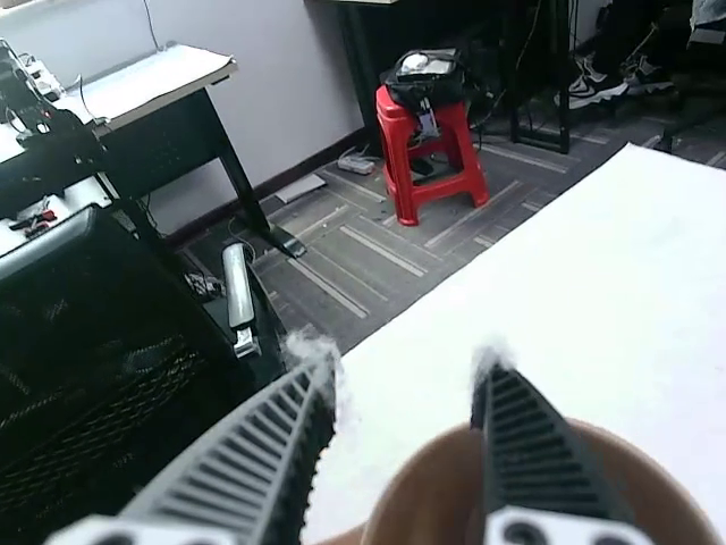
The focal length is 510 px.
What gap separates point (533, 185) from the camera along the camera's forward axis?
1.690 meters

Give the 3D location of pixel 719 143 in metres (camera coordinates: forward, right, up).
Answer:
(1.619, 1.156, 0.388)

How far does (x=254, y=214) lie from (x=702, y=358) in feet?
5.095

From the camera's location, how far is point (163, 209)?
188.8 cm

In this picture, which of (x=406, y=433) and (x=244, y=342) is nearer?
(x=406, y=433)

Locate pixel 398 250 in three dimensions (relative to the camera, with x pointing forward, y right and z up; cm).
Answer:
(160.1, 14.6, 5.2)

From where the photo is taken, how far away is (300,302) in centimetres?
153.7

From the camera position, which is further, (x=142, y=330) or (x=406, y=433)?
(x=142, y=330)

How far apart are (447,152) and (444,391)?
145.9 cm

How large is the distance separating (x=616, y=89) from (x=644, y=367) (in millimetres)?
1863

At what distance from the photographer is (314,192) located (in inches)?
75.73

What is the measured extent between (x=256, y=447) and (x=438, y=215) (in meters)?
1.628

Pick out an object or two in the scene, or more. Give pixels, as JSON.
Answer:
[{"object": "paper cup", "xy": [432, 500]}]

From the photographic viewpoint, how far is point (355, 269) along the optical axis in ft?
5.199

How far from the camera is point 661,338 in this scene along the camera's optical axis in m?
0.371

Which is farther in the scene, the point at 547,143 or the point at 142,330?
the point at 547,143

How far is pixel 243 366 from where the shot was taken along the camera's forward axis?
65.4cm

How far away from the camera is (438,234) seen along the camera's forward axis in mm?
1617
